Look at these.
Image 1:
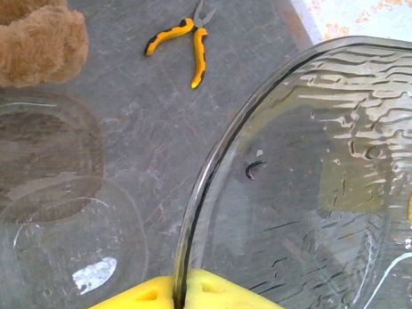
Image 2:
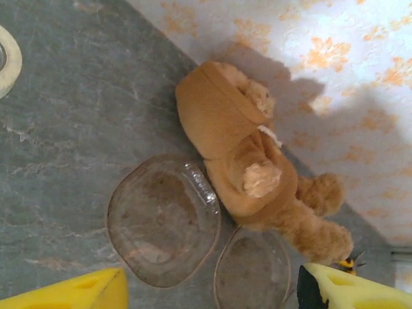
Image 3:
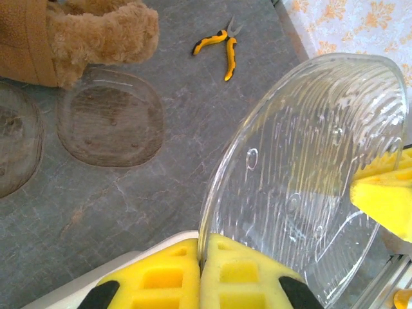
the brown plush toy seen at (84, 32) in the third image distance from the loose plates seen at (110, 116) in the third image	4.7 inches
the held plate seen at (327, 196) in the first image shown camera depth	5.8 inches
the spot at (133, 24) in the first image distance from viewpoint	18.6 inches
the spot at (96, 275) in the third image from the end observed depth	14.0 inches
